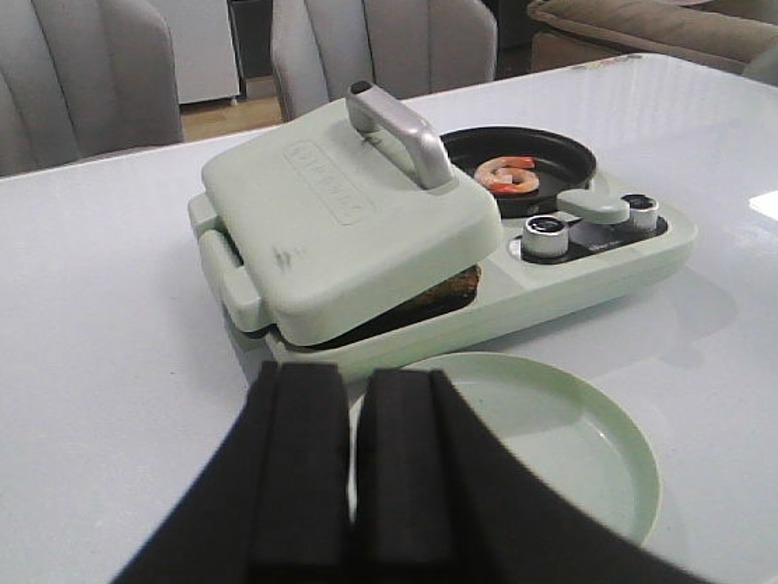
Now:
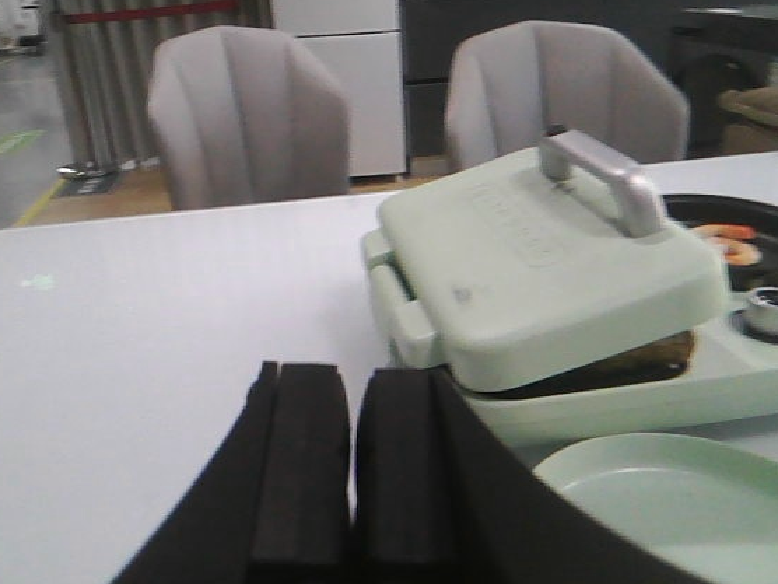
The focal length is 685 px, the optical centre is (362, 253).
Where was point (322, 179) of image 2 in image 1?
[152, 116]
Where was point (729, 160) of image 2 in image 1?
[528, 79]
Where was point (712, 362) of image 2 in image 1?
[494, 288]
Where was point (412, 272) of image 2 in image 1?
[237, 237]
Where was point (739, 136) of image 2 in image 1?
[545, 43]
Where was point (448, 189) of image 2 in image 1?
[267, 148]
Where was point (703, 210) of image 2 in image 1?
[495, 143]
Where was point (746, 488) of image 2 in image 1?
[526, 388]
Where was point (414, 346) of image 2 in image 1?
[243, 311]
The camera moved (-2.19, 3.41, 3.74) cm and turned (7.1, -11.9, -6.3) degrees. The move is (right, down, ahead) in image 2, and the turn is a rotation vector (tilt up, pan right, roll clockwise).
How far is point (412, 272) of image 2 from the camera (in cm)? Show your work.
Match in image 1: (237, 237)
Lens distortion: small
Without the rotation = (237, 237) rotated by (-7.1, 11.9, 6.3) degrees = (378, 316)
Disparity in y = 316 - 272 = 44 px
Pixels from centre = 316 - 253 = 63 px
Depth = (focal length * move down - pixels from centre * move ahead) / disparity = (685 * 3.41 - 63 * 3.74) / 44 = (2335.85 - 235.62) / 44 = 2100.23 / 44 = 47.7 cm
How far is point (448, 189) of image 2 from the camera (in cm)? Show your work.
Match in image 1: (267, 148)
Lens distortion: small
Without the rotation = (267, 148) rotated by (-7.1, 11.9, 6.3) degrees = (417, 232)
Disparity in y = 232 - 189 = 43 px
Pixels from centre = 232 - 253 = -21 px
Depth = (focal length * move down - pixels from centre * move ahead) / disparity = (685 * 3.41 - (-21) * 3.74) / 43 = (2335.85 - (-78.54)) / 43 = 2414.39 / 43 = 56.1 cm
